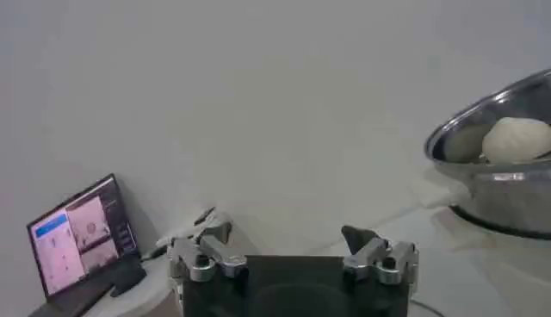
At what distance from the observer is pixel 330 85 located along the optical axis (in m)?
0.65

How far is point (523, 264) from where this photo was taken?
28.2 cm

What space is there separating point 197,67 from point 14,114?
0.59m

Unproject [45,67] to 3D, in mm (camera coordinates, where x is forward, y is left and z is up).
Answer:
(772, 626, 250)

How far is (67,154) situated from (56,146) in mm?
40

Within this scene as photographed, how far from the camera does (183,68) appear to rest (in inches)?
27.77

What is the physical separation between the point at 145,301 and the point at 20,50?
2.570ft

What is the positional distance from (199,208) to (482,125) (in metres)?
0.66

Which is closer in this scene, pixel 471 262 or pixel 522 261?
pixel 522 261

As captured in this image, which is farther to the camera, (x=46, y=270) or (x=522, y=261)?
(x=46, y=270)

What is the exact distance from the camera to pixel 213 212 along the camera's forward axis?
29.85 inches

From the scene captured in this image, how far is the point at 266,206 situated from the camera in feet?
2.47

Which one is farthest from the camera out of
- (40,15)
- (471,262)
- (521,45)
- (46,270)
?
(46,270)

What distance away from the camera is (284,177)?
72.5 centimetres

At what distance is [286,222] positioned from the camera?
75.4 centimetres

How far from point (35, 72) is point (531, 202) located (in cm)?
106.6

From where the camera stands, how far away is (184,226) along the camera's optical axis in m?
0.78

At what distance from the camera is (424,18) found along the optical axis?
576 millimetres

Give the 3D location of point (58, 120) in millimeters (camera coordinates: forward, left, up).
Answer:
(801, 611, 110)

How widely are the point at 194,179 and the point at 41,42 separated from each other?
55.0cm

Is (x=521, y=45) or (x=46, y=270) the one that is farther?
(x=46, y=270)

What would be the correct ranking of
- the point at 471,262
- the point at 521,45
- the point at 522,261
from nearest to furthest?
the point at 522,261 < the point at 471,262 < the point at 521,45

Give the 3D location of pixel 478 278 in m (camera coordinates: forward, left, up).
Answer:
(0.420, -0.305, -0.179)
